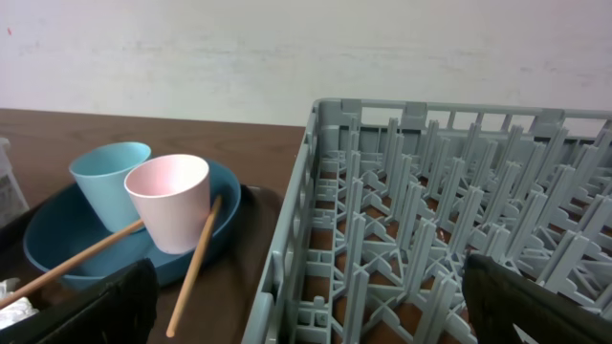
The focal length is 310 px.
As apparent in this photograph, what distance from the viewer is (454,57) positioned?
52.7cm

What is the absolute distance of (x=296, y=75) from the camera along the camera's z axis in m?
0.578

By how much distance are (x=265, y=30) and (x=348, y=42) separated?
148mm

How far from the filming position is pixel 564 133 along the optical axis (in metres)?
0.418

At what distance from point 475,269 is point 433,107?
401 mm

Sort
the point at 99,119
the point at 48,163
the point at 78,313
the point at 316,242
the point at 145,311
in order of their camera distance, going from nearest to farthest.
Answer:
the point at 78,313 < the point at 145,311 < the point at 316,242 < the point at 48,163 < the point at 99,119

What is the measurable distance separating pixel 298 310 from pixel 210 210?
0.444 feet

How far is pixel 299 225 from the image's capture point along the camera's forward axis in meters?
0.270

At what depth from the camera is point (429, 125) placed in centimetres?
44.4

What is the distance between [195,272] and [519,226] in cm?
29.9

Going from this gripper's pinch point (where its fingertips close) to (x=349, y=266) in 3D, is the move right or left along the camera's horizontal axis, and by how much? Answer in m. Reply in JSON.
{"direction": "right", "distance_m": 0.041}

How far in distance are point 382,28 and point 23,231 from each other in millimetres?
574

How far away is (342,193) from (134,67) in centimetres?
50.1

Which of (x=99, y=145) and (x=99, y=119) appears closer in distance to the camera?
(x=99, y=145)

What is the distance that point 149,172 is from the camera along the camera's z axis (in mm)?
316

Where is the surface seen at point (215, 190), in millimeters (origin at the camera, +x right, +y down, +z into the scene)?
(-106, 24, 377)

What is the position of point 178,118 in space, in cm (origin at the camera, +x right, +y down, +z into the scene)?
(-26.5, -11.0, 65.8)

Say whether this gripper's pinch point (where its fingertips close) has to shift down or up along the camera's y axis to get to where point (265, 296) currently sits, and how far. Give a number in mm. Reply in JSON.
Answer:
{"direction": "down", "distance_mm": 34}

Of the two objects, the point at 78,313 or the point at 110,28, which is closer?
the point at 78,313

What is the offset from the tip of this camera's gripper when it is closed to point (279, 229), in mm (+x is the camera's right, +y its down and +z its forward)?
(-16, 6, 120)

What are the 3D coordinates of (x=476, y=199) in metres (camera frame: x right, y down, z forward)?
(0.160, 0.026, 0.284)

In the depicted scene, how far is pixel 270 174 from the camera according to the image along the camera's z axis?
0.469m

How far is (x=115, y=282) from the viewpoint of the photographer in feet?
0.254

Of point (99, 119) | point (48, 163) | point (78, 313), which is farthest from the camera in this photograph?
point (99, 119)

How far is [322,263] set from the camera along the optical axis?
298mm

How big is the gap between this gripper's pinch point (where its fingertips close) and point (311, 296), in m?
0.199

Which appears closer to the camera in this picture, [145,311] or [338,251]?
[145,311]
